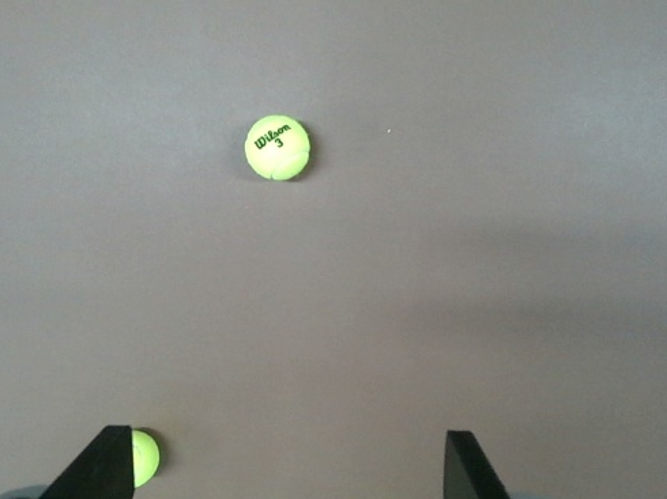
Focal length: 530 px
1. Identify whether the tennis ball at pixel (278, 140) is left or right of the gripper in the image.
Going by the photo, left.
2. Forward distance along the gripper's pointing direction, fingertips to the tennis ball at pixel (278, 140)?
39.2 centimeters or so.
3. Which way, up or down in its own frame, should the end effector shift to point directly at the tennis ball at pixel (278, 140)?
Move up.
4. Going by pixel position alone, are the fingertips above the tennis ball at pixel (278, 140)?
No.
